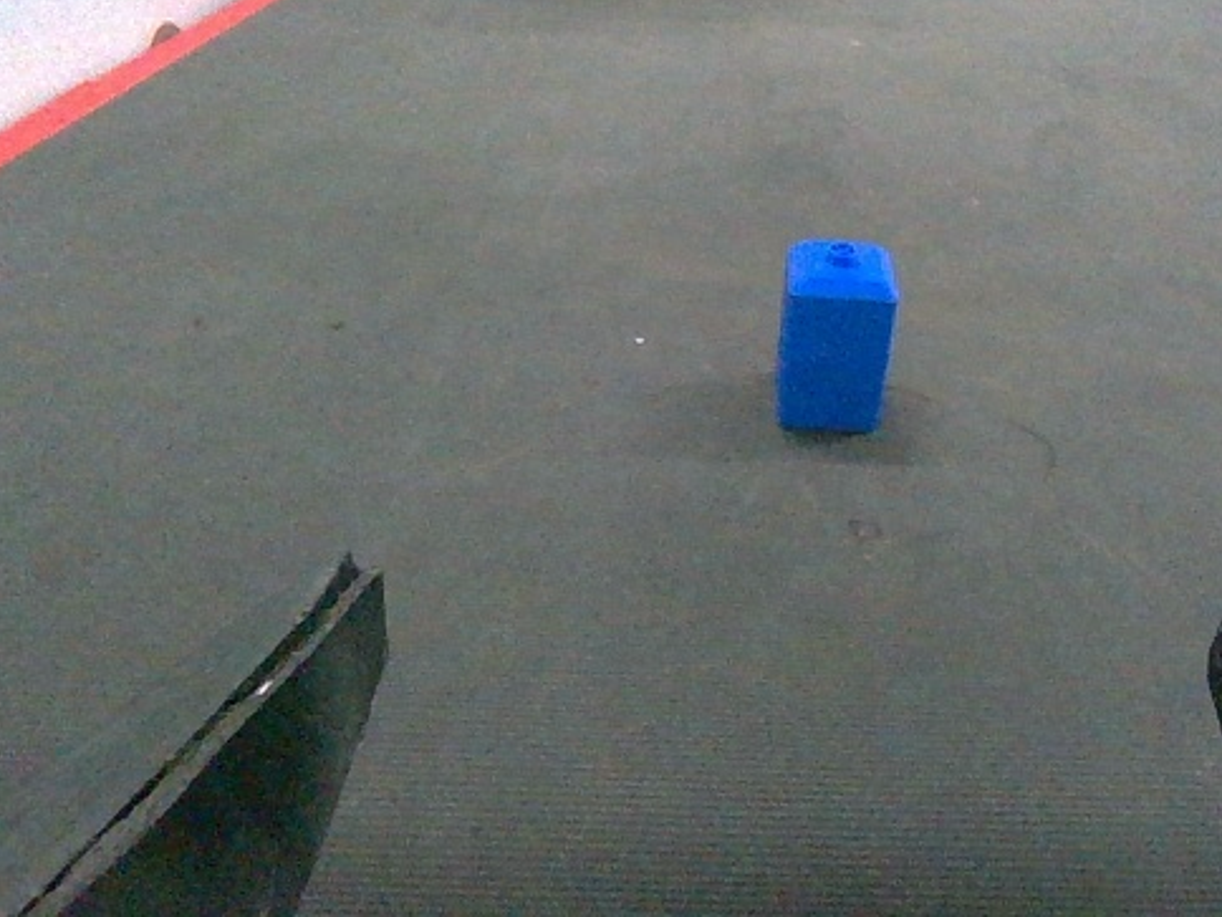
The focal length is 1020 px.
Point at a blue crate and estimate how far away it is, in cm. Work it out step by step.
Pixel: (839, 309)
Edges: (829, 430), (845, 241)
Span in pixels = √((845 − 829)² + (430 − 241)²) = 190 px
Actual span ≈ 8.3 cm
Depth = focal length × actual span ÷ span in pixels = 1020 × 8.3 ÷ 190 = 44.6 cm
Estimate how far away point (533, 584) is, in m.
0.368
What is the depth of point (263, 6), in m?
1.071
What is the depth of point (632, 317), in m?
0.532
